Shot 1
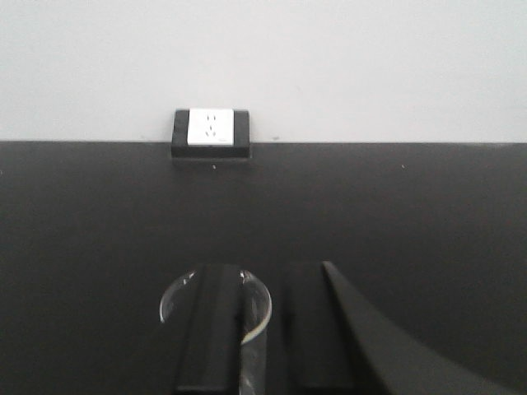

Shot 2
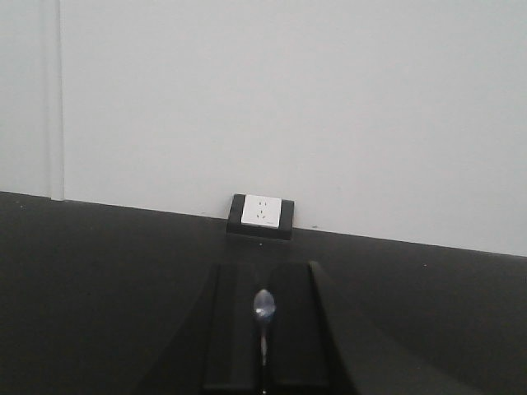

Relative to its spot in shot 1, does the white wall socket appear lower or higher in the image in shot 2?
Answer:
Lower
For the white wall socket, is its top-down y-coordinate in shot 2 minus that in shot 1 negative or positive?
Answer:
Positive
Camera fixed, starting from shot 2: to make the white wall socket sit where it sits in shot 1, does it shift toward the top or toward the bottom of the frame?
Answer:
Toward the top
